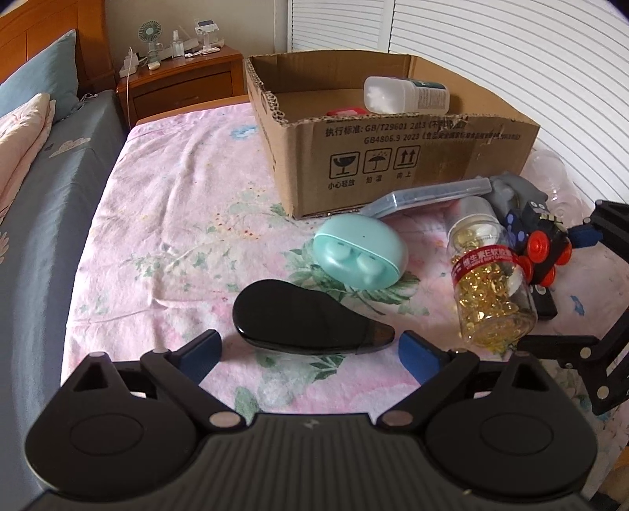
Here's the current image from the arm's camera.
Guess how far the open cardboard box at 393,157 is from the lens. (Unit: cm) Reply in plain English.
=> The estimated depth of the open cardboard box at 393,157 from the camera is 18.6 cm.
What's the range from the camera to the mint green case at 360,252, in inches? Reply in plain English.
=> Seen from the camera, the mint green case at 360,252 lies at a depth of 6.6 in.
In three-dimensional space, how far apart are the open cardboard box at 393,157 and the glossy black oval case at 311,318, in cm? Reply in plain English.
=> Straight-line distance, the open cardboard box at 393,157 to the glossy black oval case at 311,318: 12.1 cm.
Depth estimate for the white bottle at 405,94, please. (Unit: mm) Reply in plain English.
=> Seen from the camera, the white bottle at 405,94 lies at a depth of 253 mm.
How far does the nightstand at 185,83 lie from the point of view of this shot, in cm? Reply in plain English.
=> The nightstand at 185,83 has a depth from the camera of 82.8 cm.
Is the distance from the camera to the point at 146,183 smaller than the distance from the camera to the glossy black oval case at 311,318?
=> no
